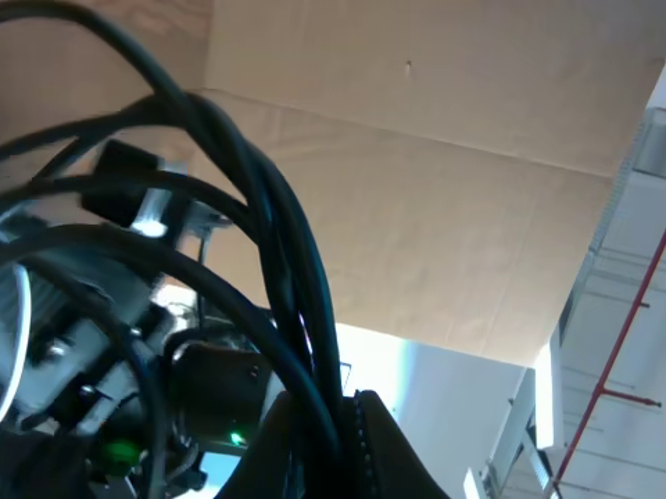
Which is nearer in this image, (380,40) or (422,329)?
(380,40)

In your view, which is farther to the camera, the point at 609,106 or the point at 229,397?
the point at 609,106

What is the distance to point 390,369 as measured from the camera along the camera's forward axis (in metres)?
3.777

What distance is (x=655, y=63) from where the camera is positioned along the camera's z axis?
75.8 cm

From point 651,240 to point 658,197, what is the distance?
280mm

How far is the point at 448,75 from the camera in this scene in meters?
0.792

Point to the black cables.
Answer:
(279,237)

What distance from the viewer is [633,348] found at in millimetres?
3024

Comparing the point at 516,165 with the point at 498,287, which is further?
the point at 498,287

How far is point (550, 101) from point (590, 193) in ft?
0.605

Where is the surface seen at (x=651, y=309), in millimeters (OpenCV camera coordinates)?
(2081, 395, 2962)

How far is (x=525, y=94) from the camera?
0.789 metres

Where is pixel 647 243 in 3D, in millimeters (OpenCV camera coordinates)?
(2065, -41, 2979)

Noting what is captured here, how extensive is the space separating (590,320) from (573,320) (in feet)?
0.343

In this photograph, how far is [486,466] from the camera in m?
3.908

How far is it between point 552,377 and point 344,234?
2.652 meters

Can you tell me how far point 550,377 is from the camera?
117.12 inches

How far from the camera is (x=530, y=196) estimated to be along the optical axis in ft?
2.751
